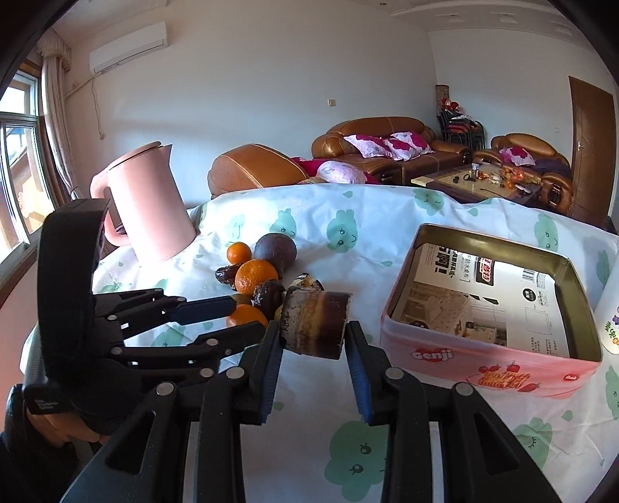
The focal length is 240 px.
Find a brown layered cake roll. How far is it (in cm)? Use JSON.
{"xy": [315, 329], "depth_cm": 10.4}
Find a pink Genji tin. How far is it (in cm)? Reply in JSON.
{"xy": [488, 360], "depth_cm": 11.5}
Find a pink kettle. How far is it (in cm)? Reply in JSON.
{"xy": [149, 205], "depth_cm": 34.2}
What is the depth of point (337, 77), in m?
2.226
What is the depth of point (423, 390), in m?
0.064
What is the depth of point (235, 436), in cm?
5.0
